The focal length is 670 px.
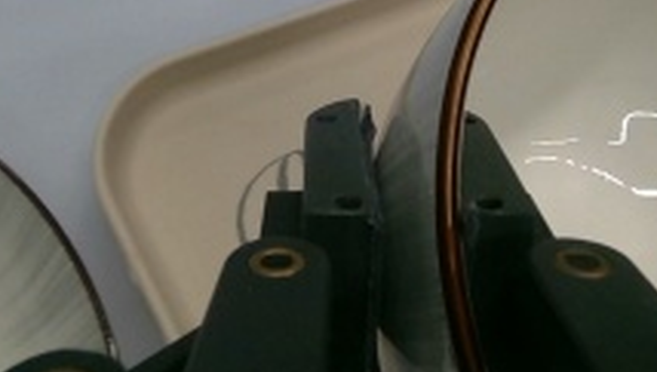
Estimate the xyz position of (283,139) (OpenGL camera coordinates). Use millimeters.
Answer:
(-13, 14, -193)

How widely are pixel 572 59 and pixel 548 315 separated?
0.070 meters

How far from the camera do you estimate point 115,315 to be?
0.161 meters

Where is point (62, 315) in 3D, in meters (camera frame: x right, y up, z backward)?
(-0.055, -0.026, -0.139)

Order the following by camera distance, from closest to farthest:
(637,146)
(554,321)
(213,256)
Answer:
(554,321) < (637,146) < (213,256)

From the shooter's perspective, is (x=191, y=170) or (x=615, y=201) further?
(x=191, y=170)

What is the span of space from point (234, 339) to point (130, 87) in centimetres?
12.8

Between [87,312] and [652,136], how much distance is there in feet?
0.374

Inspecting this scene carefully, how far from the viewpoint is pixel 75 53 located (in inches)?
7.55

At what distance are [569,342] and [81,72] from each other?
0.166 meters

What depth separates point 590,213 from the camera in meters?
0.142

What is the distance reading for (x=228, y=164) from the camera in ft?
0.609

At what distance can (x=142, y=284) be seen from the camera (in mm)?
155

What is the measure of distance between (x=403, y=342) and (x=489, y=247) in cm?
1.6

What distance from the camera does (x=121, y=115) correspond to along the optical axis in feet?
0.571

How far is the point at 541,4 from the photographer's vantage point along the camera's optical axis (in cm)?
10.7

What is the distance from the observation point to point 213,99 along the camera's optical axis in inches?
7.58

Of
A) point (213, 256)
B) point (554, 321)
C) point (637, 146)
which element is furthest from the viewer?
point (213, 256)

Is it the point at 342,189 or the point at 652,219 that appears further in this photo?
the point at 652,219

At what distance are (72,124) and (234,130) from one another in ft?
0.147

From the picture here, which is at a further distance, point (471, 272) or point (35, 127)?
point (35, 127)

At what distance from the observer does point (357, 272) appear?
0.260 ft

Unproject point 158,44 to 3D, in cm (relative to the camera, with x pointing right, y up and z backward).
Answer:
(-5.2, 4.3, -20.0)
